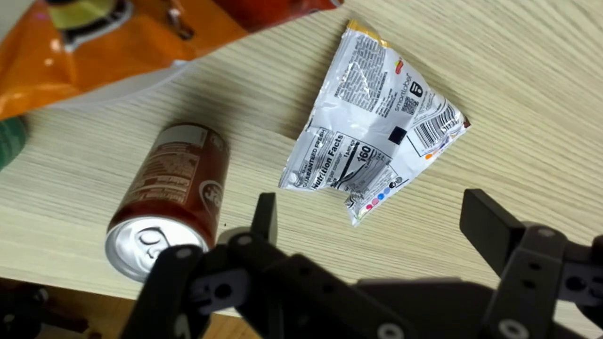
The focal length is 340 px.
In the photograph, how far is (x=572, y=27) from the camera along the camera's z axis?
0.242 meters

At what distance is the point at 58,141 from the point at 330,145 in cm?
20.3

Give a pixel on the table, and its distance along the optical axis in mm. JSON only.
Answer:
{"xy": [541, 70], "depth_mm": 258}

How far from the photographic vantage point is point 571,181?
325mm

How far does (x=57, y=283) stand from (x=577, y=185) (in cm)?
51.4

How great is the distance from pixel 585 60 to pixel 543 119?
1.98 inches

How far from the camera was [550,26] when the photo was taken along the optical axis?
0.240m

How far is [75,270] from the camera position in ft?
1.092

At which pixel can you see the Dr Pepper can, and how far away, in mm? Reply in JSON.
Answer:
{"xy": [176, 174], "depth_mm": 199}

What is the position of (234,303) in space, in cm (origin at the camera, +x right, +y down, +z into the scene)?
(-2.2, 4.3, 10.8)

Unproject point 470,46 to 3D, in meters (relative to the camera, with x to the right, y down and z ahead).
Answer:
(0.117, -0.084, 0.243)

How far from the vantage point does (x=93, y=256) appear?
324 mm

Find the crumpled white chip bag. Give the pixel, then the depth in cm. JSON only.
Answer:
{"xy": [377, 118], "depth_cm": 24.3}

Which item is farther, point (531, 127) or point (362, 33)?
point (531, 127)

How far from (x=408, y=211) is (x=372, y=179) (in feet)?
0.371

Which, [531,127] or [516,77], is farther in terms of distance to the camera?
[531,127]

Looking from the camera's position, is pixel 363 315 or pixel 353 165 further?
pixel 353 165

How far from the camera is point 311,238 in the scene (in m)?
0.337

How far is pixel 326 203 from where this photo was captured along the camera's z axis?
313 mm

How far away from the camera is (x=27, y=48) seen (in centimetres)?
8.8
